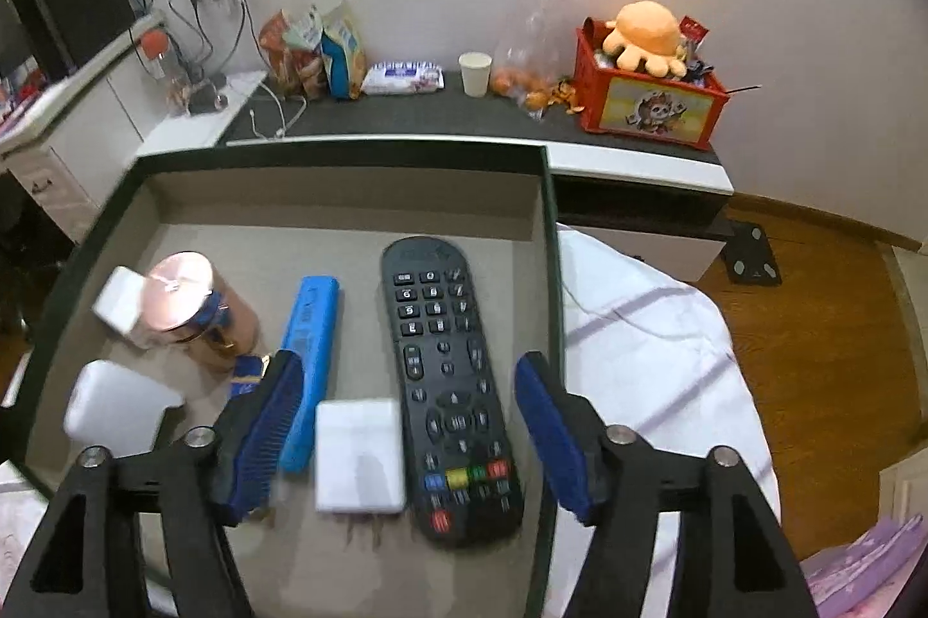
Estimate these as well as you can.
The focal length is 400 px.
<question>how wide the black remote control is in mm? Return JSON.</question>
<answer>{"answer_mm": 41}</answer>
